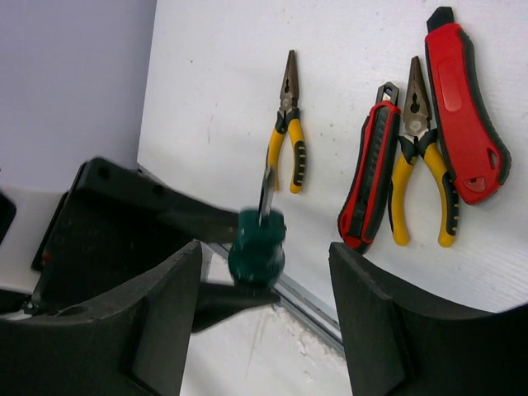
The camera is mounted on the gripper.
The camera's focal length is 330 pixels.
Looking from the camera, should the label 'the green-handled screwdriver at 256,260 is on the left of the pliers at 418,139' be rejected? No.
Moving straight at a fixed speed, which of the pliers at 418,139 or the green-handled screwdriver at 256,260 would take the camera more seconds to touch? The pliers.
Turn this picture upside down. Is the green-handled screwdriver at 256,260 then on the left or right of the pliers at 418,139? Right.
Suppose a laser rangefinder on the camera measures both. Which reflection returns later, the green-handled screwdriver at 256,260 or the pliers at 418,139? The pliers.
